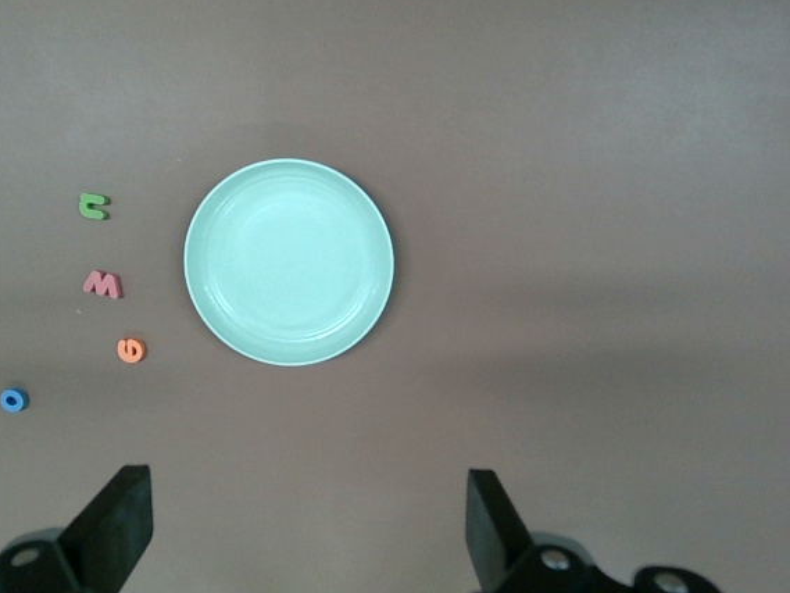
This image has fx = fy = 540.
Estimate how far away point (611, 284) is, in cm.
52.9
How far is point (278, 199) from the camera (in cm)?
51.1
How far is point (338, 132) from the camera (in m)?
0.51
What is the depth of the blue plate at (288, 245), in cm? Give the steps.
True size ≈ 19.7 cm
Edges: (185, 262), (393, 262)
Apparent size = 393 − 185 = 208 px
Distance from the camera = focal length × true size / apparent size = 540 × 19.7 / 208 = 51.1 cm
